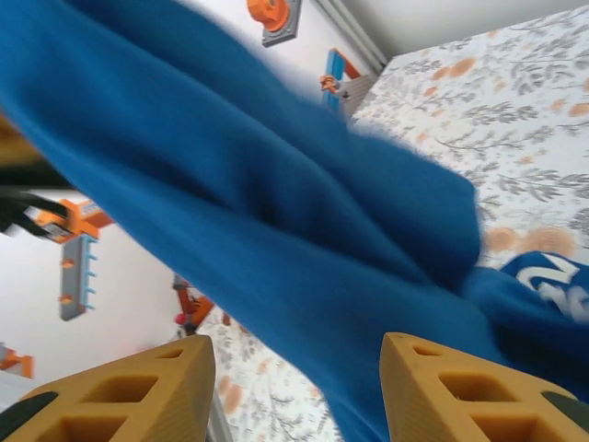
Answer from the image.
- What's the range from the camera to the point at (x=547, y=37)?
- 18 inches
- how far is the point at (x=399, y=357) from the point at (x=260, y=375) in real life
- 18 inches
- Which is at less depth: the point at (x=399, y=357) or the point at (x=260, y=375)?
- the point at (x=399, y=357)
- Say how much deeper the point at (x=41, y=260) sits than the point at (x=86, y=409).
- 23 inches
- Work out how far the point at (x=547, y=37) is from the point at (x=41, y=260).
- 34 inches
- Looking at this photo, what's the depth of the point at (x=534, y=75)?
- 17 inches
